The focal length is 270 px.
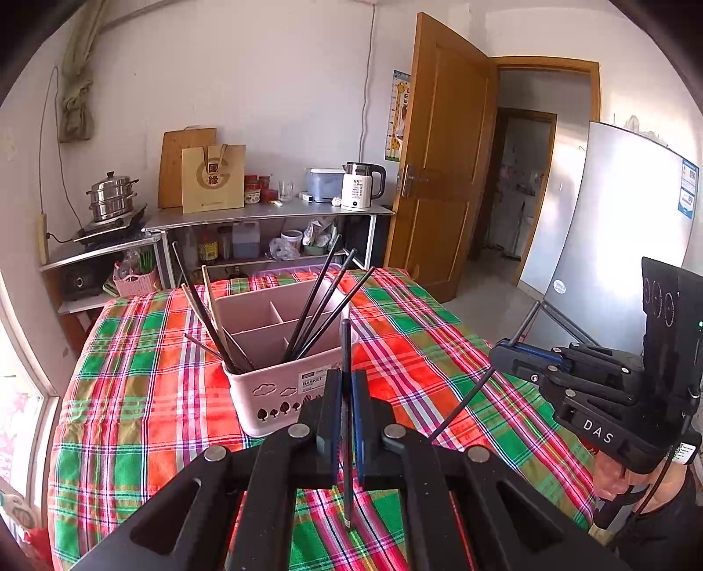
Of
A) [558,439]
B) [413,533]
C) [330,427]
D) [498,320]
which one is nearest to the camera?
[413,533]

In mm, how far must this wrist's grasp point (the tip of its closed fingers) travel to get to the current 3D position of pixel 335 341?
196

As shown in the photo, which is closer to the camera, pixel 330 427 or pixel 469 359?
pixel 330 427

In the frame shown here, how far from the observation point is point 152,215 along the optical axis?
106.3 centimetres

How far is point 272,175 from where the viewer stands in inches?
54.70

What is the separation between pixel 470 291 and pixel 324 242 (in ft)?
4.90

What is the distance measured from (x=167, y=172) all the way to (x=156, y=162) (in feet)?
0.36

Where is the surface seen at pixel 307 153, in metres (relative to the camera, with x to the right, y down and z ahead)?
(-0.243, -0.909, 1.404)

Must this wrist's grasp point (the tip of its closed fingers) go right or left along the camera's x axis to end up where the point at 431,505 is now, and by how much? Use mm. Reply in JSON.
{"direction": "right", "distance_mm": 20}

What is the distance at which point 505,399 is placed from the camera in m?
0.36

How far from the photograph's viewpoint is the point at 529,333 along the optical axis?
97.4cm

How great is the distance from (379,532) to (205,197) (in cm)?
134.8

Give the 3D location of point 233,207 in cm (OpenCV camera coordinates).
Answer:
(-55.8, -48.7, 117.1)

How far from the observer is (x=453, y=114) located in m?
1.18

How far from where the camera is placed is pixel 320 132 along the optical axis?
4.464 feet

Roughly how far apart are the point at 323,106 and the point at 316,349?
1.57 meters

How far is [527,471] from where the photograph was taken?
251 millimetres

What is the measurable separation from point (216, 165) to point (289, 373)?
118.0cm

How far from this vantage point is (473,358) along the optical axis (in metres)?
0.44

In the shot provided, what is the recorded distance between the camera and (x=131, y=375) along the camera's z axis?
309mm

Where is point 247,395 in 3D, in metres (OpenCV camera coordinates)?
(-0.102, 0.089, 0.248)

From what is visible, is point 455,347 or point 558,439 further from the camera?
point 455,347

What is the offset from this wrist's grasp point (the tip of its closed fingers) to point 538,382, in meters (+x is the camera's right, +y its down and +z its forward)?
(0.121, 0.013, 0.005)

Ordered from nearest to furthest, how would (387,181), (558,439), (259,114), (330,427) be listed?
(330,427) → (558,439) → (259,114) → (387,181)

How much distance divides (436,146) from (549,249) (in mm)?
1816

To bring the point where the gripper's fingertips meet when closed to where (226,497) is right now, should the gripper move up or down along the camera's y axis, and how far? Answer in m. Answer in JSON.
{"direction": "down", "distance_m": 0.019}
